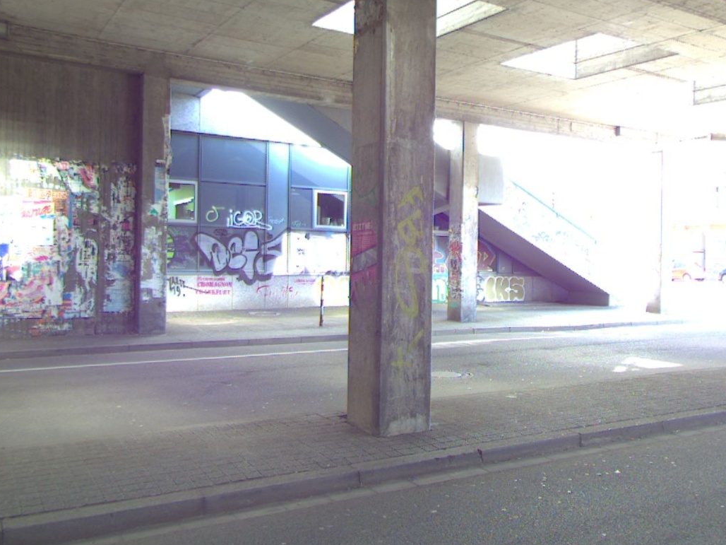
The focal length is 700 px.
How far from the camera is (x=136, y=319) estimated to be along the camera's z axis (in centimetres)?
1230

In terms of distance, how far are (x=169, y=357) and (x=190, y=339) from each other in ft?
6.15

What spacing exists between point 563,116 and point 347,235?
13.5 metres

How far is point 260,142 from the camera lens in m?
17.2

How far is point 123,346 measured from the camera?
1115 cm

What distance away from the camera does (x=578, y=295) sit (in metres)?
21.9

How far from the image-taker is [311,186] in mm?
17928

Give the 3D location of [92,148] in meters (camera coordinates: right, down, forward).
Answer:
(-4.64, -2.05, 12.04)

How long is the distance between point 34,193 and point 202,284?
5.48m

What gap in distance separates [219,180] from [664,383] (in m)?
12.0

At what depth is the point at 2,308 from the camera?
37.6 feet

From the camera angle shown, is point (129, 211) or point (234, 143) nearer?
point (129, 211)

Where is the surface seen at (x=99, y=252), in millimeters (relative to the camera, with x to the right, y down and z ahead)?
(-4557, -330, 12149)

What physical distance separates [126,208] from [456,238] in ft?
23.8

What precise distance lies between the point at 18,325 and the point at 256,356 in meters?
4.47

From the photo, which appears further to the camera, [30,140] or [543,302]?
[543,302]

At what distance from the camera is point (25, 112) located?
11.5 meters

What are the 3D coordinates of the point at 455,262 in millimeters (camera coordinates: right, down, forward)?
(2116, -220, 15818)

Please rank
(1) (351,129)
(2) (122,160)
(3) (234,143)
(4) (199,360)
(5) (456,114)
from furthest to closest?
(3) (234,143), (5) (456,114), (2) (122,160), (4) (199,360), (1) (351,129)

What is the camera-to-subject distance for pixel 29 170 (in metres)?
11.6

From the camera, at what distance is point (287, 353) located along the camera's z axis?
1029 centimetres

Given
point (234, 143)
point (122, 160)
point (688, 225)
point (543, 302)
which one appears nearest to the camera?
point (122, 160)

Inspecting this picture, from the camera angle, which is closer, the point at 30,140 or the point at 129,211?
the point at 30,140
